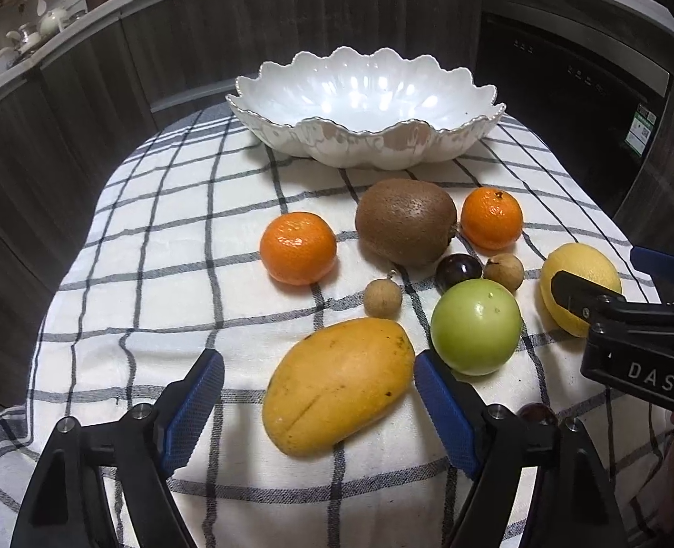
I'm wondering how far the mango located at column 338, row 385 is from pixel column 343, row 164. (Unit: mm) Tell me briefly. Looks like 172 mm.
